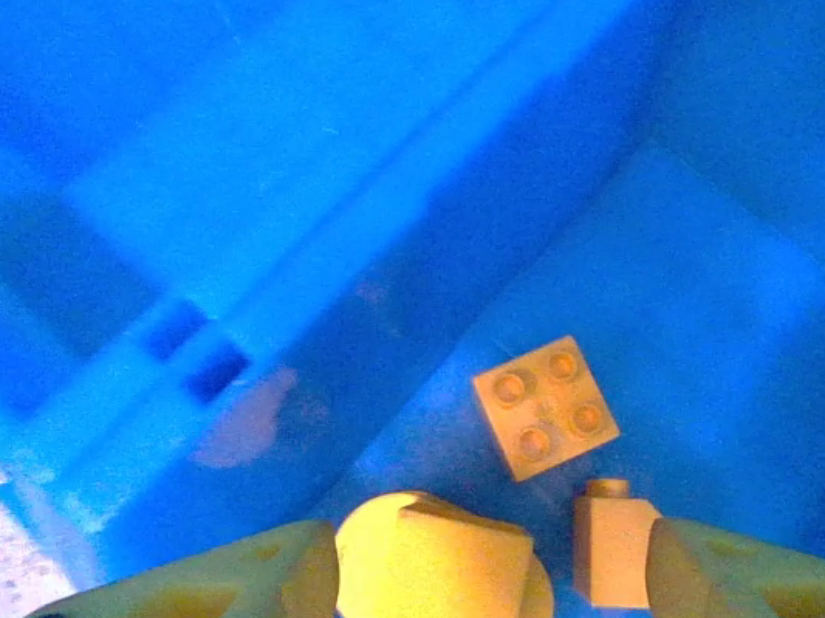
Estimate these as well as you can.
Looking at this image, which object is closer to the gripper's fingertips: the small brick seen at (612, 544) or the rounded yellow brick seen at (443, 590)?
The rounded yellow brick
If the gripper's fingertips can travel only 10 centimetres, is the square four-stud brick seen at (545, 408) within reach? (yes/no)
Yes
